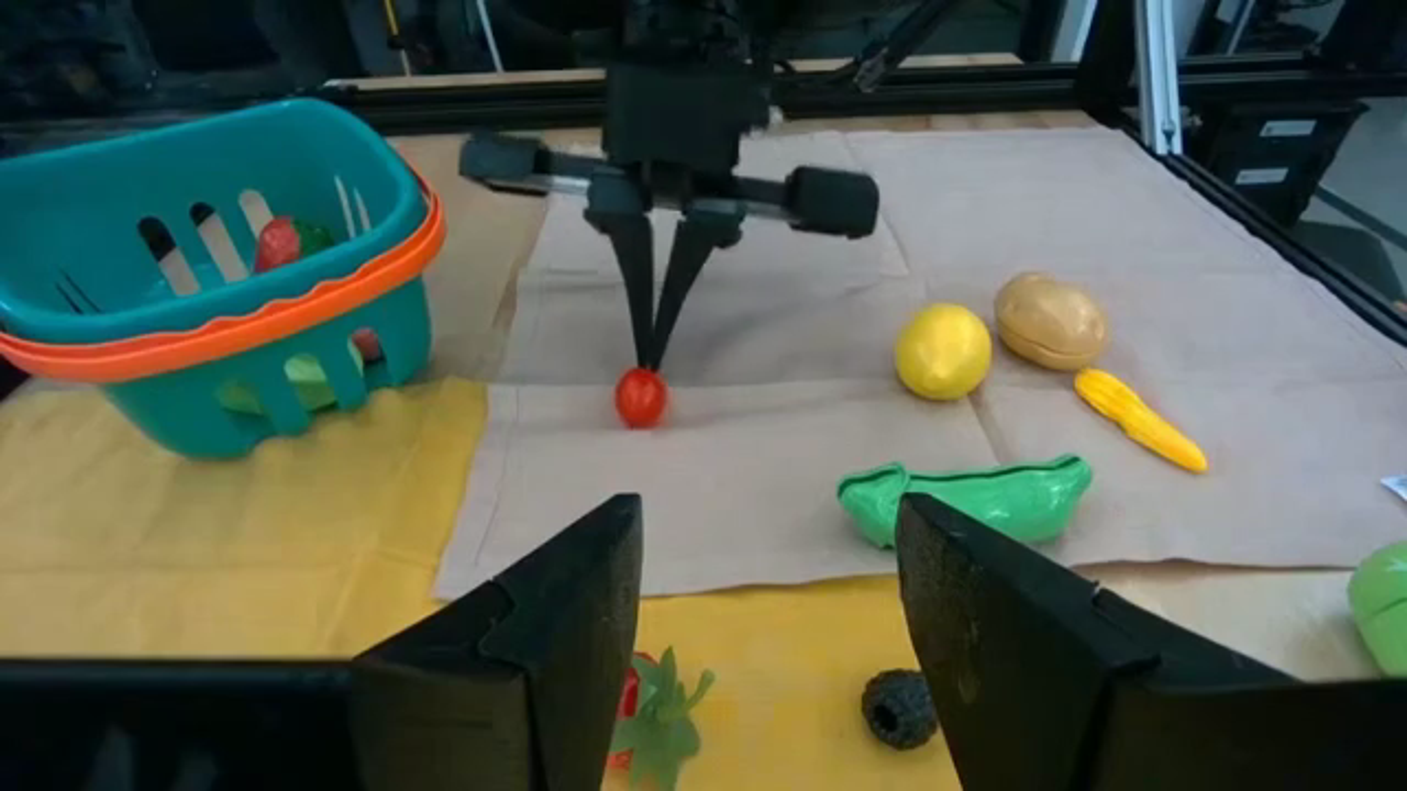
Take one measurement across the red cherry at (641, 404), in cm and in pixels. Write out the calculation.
True span: about 2.6 cm
Endpoints: (641, 370), (641, 427)
Span in the image = 427 - 370 = 57 px
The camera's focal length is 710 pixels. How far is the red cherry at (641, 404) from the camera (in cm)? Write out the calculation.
Depth = focal length * true span / span in the image = 710 * 2.6 / 57 = 32.4 cm
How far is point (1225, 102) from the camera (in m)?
0.63
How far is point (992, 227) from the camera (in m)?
0.47
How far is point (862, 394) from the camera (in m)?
0.34
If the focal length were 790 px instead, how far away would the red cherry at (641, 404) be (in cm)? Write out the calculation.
Depth = focal length * true span / span in the image = 790 * 2.6 / 57 = 36.0 cm
